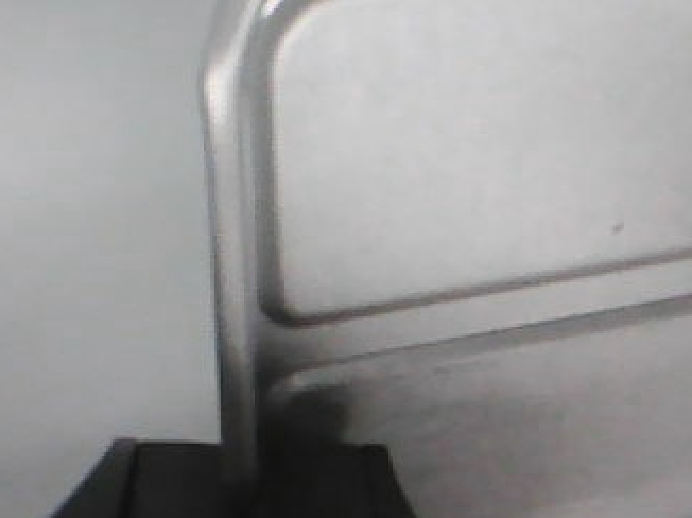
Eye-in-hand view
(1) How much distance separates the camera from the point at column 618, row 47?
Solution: 135 millimeters.
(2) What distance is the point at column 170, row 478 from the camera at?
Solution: 107 millimeters.
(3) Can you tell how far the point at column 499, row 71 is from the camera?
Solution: 130 millimeters.
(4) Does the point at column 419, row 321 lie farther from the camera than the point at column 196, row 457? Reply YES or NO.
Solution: YES.
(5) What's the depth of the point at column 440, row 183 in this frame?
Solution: 131 millimeters.
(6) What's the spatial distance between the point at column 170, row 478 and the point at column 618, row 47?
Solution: 76 millimeters.
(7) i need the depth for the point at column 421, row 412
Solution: 139 millimeters.
